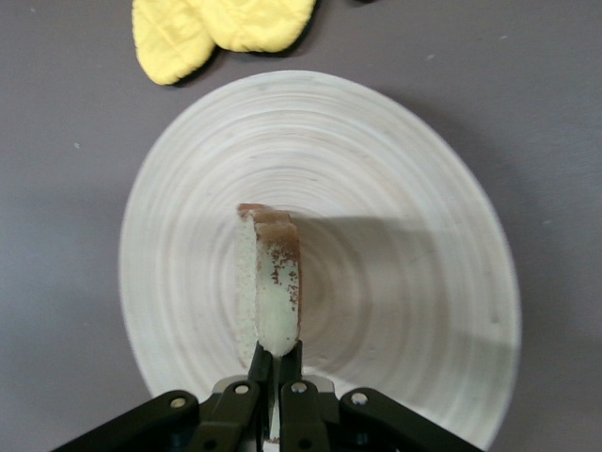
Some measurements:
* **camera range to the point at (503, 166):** 21.4 cm.
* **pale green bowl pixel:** Pale green bowl not visible.
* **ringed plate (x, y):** (395, 282)
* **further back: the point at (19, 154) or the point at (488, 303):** The point at (19, 154).
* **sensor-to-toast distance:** 14.1 cm.
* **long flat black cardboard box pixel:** Not in the image.
